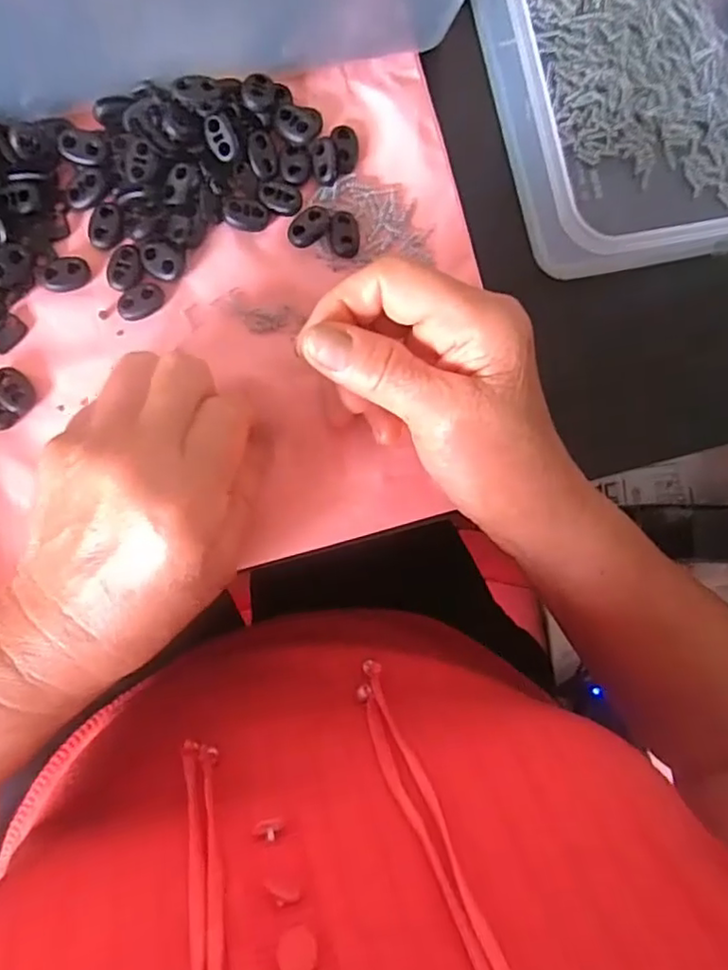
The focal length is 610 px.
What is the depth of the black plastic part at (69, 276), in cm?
28.1
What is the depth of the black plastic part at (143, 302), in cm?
28.3
